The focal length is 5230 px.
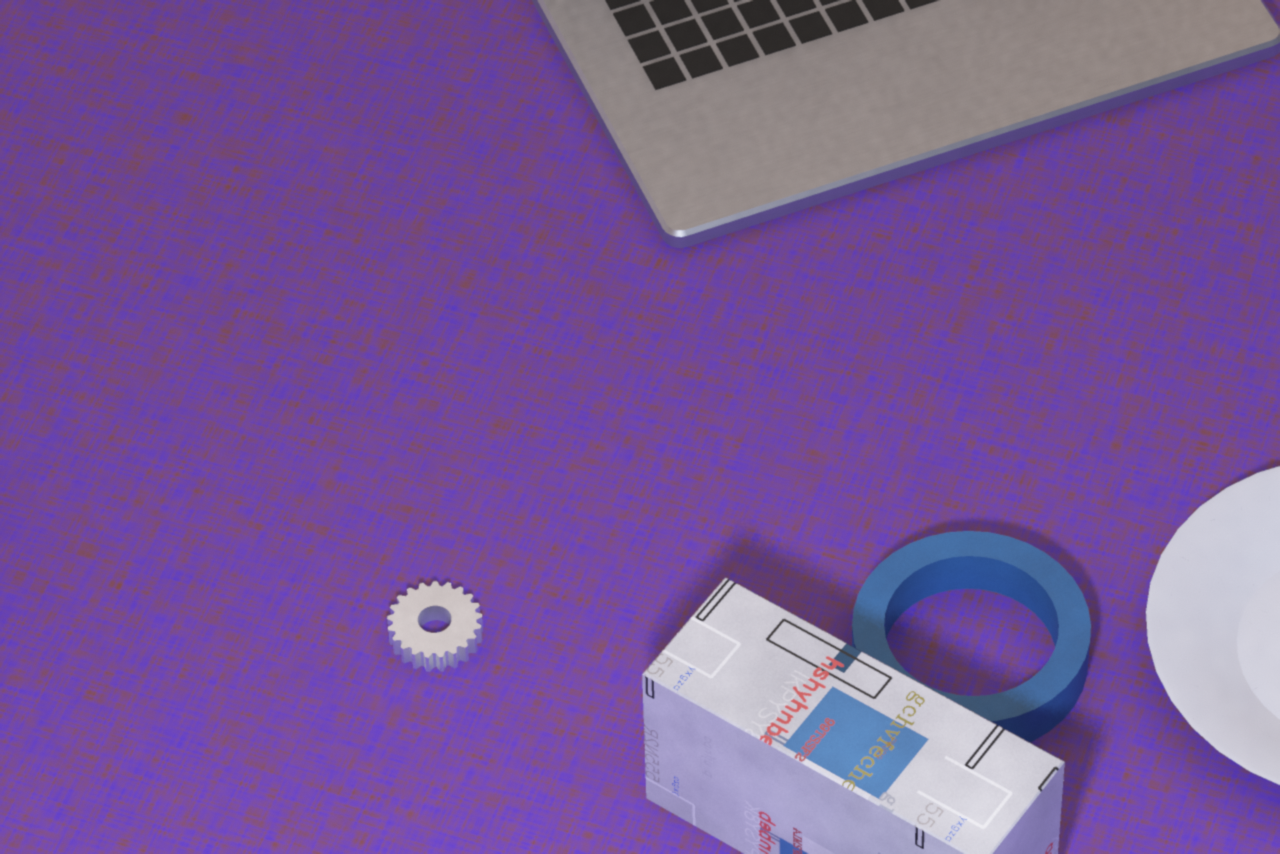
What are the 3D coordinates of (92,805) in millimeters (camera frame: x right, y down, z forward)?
(-236, 163, 2254)

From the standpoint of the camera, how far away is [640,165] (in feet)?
8.08

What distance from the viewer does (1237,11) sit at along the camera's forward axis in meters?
2.52

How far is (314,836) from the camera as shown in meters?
2.24

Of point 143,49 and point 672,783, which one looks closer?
point 672,783

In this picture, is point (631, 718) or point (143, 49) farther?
point (143, 49)

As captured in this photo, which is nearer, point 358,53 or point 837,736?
point 837,736

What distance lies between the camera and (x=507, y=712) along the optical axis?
2.28 metres

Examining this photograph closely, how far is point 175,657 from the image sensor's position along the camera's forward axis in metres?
2.30

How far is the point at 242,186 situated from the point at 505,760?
0.36 meters

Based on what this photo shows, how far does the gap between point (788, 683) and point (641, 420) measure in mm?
243

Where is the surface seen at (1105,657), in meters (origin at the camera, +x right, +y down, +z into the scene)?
(0.204, 0.101, 2.293)

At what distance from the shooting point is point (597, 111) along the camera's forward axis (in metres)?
2.49

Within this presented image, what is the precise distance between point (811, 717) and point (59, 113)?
560 mm

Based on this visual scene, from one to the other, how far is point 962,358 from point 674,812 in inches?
11.23

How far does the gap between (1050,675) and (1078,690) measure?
2.2 cm

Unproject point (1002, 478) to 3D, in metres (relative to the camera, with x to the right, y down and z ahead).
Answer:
(0.163, 0.023, 2.357)

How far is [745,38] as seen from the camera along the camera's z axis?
2.51 metres

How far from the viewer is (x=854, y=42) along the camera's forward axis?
8.235ft

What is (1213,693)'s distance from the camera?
7.430 feet

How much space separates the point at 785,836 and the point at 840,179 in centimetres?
38.7
